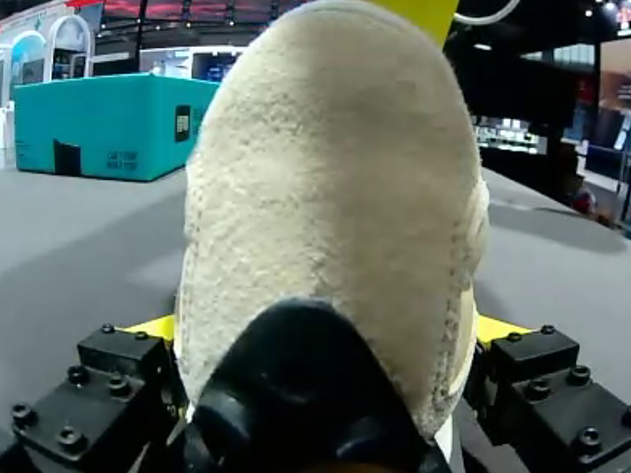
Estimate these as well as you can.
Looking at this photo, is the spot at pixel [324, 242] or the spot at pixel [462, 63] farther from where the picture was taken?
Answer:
the spot at pixel [462, 63]
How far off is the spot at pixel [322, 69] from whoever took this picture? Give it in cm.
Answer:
6.9cm
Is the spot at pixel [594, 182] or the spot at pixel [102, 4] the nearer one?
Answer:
the spot at pixel [594, 182]
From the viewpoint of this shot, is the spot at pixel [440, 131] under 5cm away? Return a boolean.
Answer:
false
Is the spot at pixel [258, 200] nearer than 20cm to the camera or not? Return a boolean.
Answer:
true
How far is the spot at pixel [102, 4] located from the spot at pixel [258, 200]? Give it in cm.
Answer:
634.0cm
